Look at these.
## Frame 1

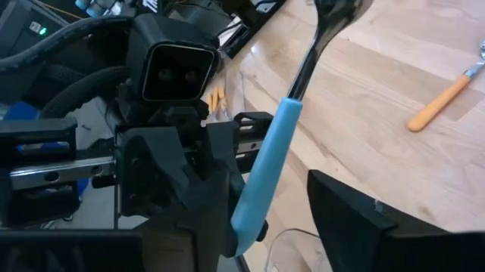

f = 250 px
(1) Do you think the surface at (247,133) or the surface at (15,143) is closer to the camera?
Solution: surface at (15,143)
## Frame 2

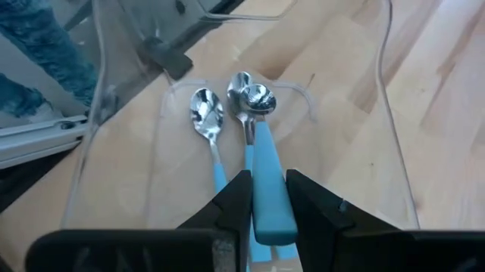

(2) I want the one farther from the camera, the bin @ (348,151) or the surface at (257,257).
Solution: bin @ (348,151)
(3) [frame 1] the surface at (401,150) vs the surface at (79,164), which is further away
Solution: surface at (401,150)
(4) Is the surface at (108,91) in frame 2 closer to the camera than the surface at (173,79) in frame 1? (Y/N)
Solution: N
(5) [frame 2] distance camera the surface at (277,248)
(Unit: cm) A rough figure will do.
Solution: 19
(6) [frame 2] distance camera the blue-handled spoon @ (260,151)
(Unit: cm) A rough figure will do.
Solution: 12
